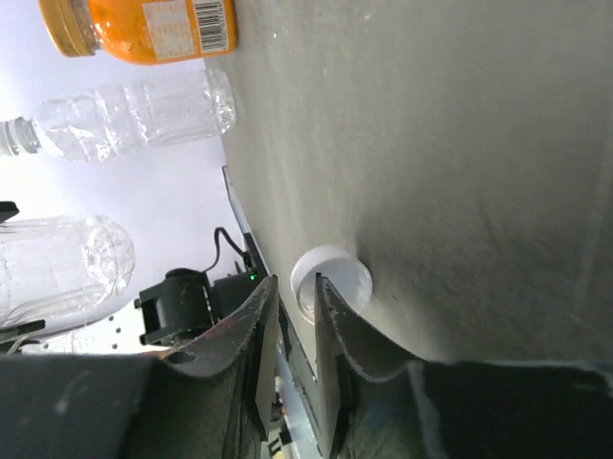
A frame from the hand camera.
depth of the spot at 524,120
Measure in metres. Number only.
0.062
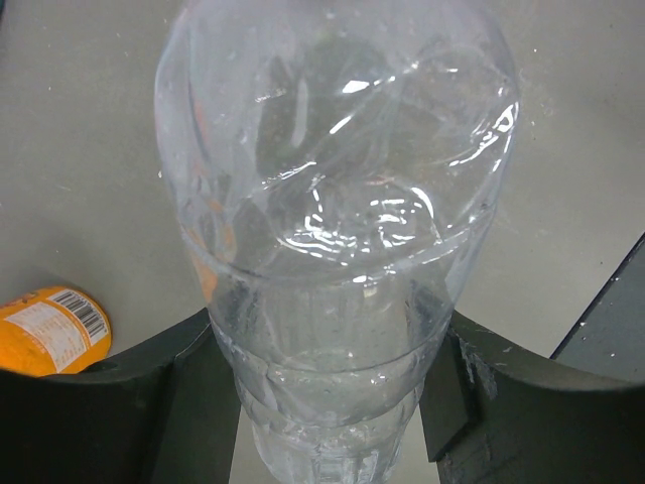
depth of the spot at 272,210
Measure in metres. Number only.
0.224
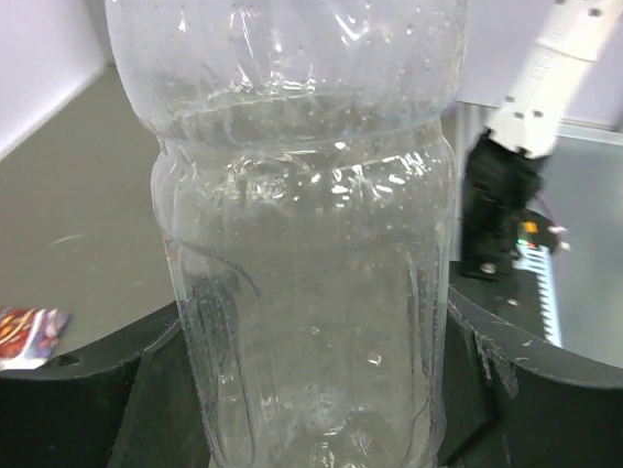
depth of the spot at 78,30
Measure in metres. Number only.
0.829
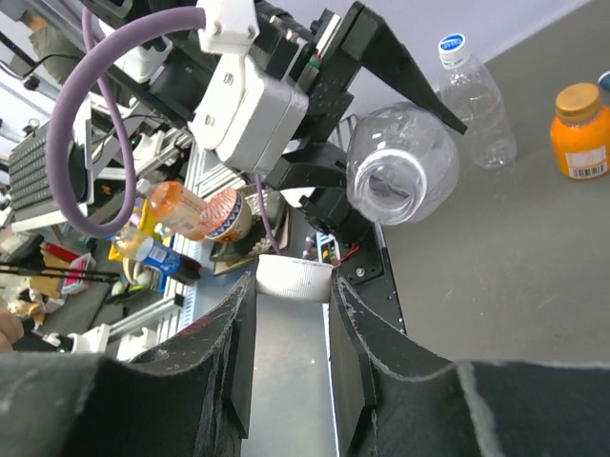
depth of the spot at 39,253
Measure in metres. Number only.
2.406
